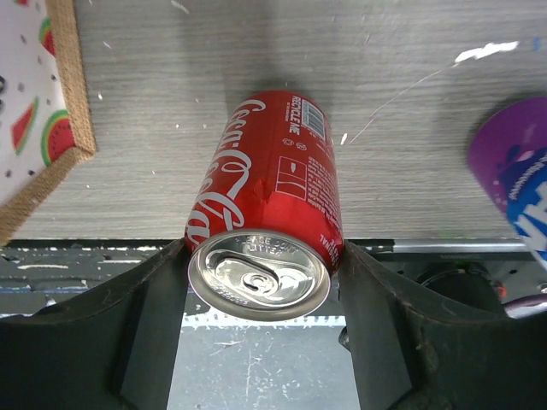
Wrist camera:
Prompt: Looking at this photo, what's the depth of the cola can located at (269, 196)? Tell me briefly.
Response: Looks like 4.7 inches.

Prompt: Tell me if the surface at (222, 277) is nearer to the camera than 3 inches.
Response: no

Prompt: Camera-to-surface at (302, 231) range? Answer in a sentence.
Response: Its depth is about 4.6 inches.

